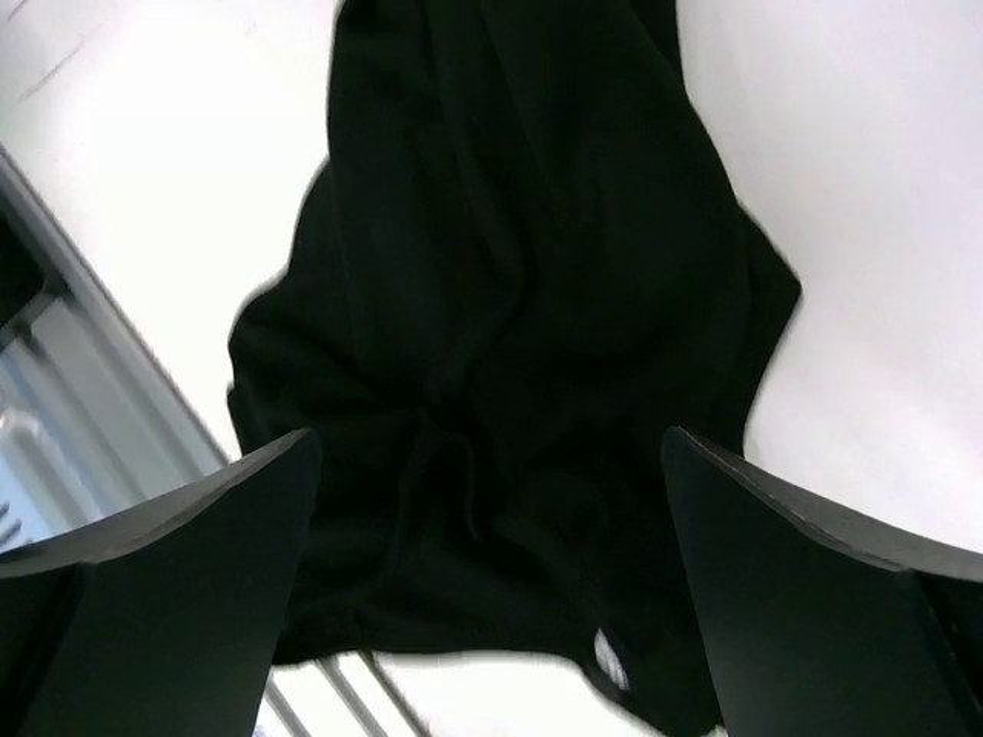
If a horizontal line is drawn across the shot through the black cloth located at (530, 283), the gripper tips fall below it.
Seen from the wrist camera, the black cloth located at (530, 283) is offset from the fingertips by 16 mm right.
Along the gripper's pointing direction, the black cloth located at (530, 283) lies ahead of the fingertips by 97 mm.
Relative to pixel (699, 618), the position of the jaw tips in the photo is higher.
